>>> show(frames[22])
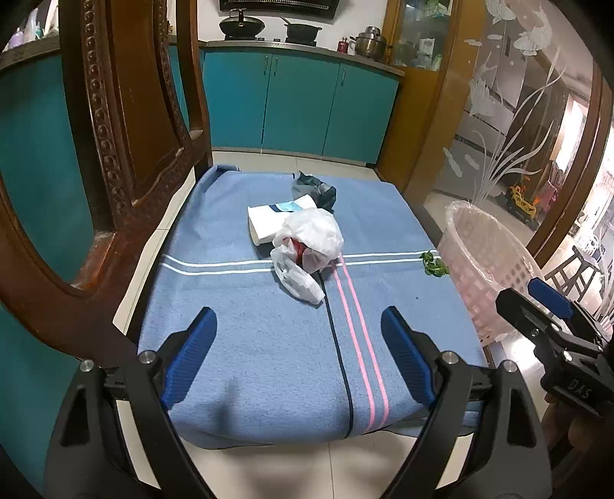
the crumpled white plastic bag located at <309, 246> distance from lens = 0.236 m
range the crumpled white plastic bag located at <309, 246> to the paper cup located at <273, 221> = 0.064 m
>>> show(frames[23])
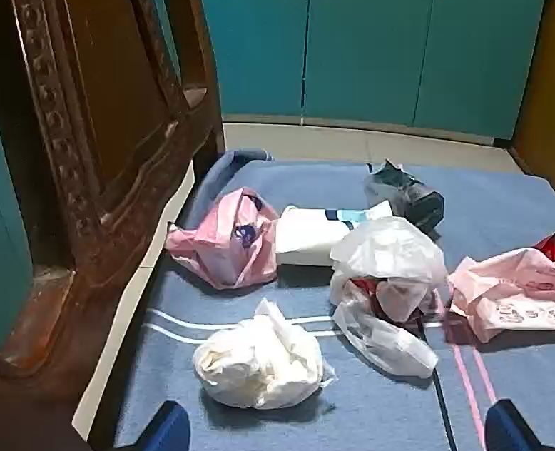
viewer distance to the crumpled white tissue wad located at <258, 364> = 0.212 m
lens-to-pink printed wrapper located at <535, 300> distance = 0.267 m
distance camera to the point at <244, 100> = 1.591 m
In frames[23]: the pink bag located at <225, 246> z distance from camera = 0.291 m
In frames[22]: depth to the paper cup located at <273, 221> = 0.275 m
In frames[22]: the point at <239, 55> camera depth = 1.012 m
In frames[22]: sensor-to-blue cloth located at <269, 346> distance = 0.204 m
